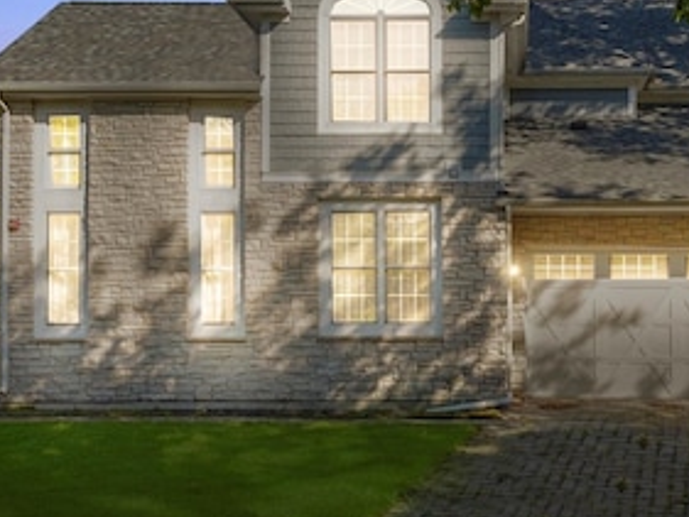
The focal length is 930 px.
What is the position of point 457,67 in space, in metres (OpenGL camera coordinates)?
(1.85, 3.14, -15.06)

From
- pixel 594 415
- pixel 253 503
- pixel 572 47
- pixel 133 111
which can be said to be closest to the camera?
pixel 253 503

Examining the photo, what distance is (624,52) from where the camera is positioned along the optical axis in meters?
20.2

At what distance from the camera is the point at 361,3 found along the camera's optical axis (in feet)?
50.3

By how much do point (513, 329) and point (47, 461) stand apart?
7672mm

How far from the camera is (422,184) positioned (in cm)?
1516

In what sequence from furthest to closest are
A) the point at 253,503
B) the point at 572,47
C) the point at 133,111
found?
1. the point at 572,47
2. the point at 133,111
3. the point at 253,503

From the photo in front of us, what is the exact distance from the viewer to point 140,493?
9.82 meters

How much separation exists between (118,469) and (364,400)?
16.7ft

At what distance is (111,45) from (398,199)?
6517 millimetres

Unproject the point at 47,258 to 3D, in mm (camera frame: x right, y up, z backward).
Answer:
(-4952, 16, -16741)

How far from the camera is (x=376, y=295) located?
15421 millimetres

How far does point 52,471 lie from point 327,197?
6.24m

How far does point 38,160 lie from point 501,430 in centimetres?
925

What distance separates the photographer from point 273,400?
51.3ft

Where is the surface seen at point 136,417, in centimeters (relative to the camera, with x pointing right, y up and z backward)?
(-318, -247, -1521)

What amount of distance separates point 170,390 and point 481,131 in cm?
673

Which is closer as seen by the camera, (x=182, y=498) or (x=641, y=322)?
(x=182, y=498)

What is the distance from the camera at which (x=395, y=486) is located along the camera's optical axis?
9751mm

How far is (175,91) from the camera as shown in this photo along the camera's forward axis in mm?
15925

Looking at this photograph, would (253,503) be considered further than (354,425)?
No

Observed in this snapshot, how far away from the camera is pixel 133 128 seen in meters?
16.4

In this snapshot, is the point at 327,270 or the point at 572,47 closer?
the point at 327,270
